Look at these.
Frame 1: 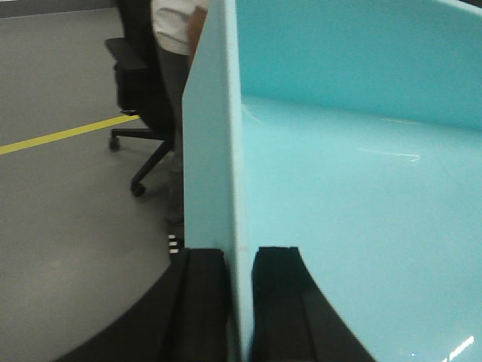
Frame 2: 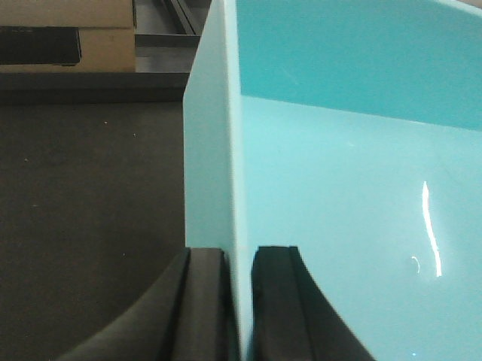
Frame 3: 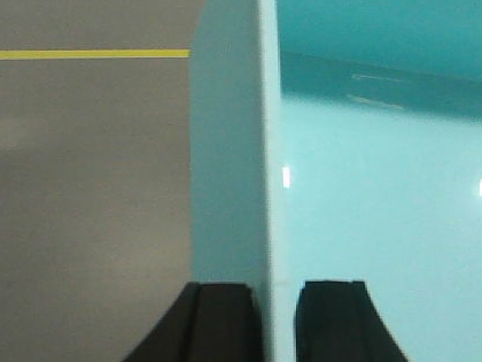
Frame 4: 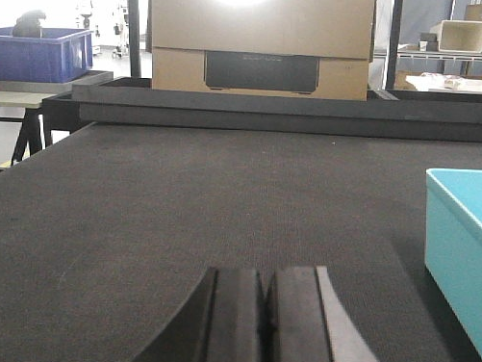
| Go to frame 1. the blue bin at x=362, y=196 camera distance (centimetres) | 23.1 |
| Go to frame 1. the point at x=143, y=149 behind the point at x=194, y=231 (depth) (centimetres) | 165.7 |
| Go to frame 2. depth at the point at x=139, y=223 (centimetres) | 60.5 |
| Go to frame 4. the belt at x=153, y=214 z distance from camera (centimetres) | 57.8 |
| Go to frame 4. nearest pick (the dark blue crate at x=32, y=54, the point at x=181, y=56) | point at x=181, y=56 |
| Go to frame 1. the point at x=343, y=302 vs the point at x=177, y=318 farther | point at x=343, y=302 |
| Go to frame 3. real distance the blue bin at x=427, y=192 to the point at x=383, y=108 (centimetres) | 3.9 |
